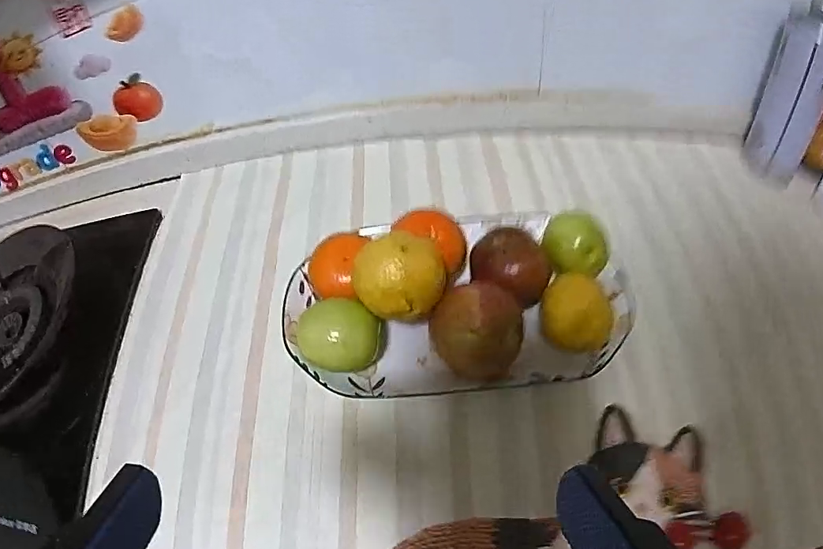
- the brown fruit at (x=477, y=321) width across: 6.5 cm
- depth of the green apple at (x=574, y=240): 33.1 cm
